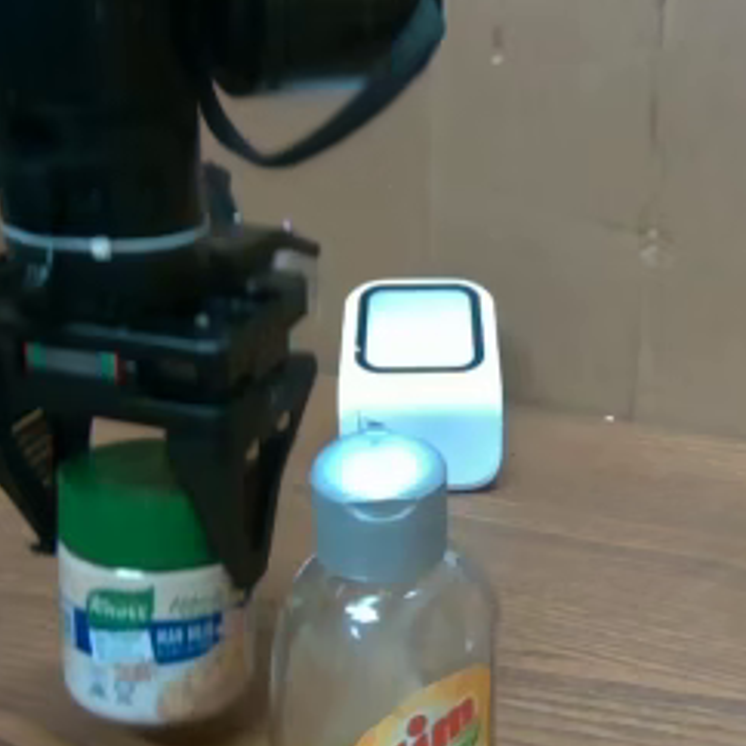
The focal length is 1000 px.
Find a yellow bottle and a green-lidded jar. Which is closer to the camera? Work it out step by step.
Yellow bottle: pixel (383, 738), depth ~ 23.2 cm
Green-lidded jar: pixel (152, 602), depth ~ 31.9 cm
Comparison: 23.2 < 31.9
Closer to the camera: yellow bottle
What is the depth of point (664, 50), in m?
0.563
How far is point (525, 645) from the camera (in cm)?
43.3
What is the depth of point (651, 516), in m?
0.539
